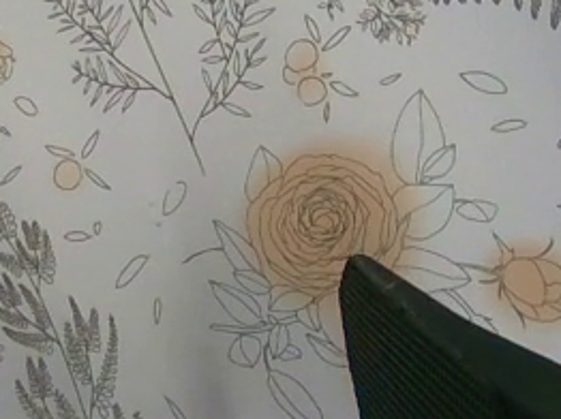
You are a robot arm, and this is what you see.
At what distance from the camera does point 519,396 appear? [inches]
3.6
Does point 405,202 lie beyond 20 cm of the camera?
Yes
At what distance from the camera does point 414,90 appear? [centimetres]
23.8
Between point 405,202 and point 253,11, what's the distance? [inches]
2.7
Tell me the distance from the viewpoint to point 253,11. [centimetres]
24.4
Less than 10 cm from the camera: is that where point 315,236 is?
No
